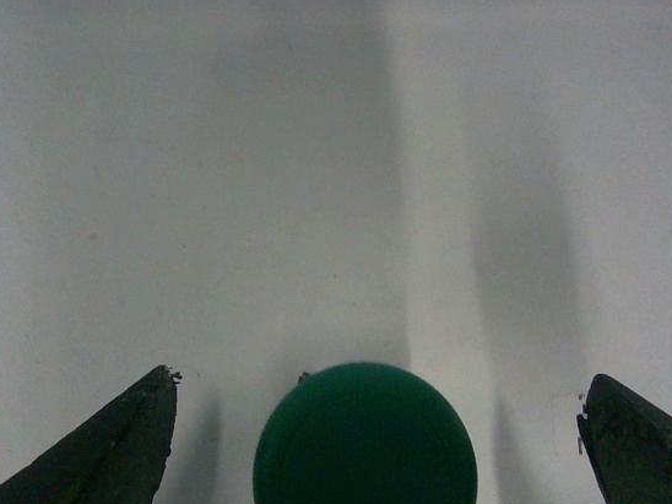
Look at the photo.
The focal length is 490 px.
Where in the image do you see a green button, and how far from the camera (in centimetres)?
363,466, 8 cm

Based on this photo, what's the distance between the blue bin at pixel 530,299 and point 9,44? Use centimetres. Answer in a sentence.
I don't see the blue bin anywhere in the frame.

